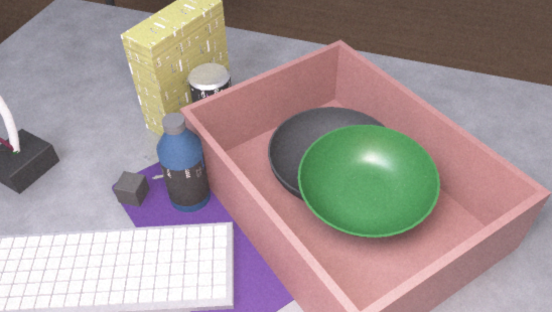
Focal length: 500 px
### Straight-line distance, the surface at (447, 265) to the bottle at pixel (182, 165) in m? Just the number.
0.353

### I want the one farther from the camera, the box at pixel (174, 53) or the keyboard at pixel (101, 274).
box

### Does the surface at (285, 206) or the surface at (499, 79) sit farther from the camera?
surface at (499, 79)

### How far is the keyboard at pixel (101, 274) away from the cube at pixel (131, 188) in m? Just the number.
0.135

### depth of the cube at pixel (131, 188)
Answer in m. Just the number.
0.738

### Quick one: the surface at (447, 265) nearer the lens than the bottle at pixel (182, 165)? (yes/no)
Yes

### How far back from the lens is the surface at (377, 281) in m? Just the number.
0.665

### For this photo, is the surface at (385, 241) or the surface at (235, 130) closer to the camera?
surface at (385, 241)

